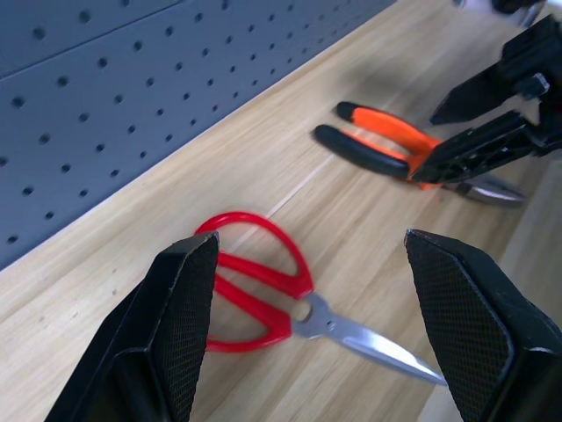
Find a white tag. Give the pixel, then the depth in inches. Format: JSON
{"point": null, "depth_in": null}
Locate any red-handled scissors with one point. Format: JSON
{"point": [277, 325]}
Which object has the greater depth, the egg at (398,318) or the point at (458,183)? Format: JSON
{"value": null}
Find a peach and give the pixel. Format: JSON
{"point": null}
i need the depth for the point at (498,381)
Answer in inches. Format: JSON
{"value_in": 2.4}
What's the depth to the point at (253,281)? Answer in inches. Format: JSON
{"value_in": 8.5}
